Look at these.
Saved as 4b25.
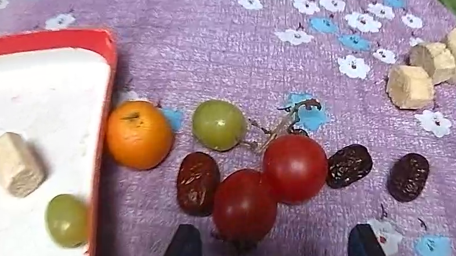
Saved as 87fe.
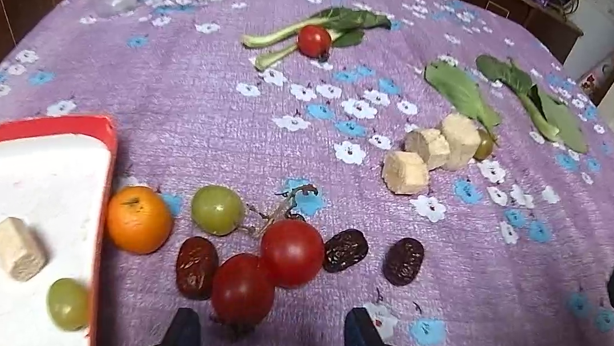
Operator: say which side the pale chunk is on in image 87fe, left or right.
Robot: left
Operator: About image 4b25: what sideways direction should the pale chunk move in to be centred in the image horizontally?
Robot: right
